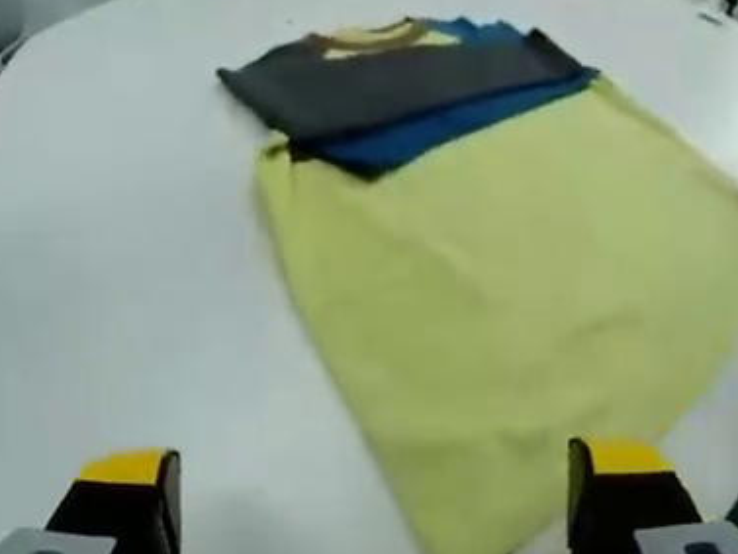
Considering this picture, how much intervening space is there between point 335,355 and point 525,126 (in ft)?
0.728

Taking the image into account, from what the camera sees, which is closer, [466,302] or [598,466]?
[598,466]

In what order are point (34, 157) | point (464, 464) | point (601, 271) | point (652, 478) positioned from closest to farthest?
point (652, 478), point (464, 464), point (601, 271), point (34, 157)

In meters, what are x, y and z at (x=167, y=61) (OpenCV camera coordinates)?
(-0.221, -0.232, 0.371)

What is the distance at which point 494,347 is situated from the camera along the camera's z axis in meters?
0.176

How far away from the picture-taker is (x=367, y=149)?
249 mm

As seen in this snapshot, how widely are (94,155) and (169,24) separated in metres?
0.330

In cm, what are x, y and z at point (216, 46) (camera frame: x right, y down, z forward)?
(-17.0, -25.4, 38.7)

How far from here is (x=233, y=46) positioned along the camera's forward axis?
0.383 meters

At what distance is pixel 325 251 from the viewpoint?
20.8cm

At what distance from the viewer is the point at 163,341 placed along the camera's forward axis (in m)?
0.178

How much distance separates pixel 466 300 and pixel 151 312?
154mm

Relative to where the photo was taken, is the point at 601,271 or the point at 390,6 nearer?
the point at 601,271

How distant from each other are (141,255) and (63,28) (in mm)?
811

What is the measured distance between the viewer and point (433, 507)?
0.137m

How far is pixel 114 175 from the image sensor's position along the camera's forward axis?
0.830 feet

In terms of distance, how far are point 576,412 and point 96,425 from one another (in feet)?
0.696

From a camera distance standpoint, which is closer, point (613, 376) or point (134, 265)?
point (613, 376)

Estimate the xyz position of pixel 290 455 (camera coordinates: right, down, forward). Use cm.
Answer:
(-3.0, 7.0, 15.0)

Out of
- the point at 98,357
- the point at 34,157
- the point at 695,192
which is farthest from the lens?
the point at 34,157

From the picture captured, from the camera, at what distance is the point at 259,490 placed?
0.141 meters

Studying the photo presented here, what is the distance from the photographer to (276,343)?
0.179m

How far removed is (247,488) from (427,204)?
17.0 centimetres
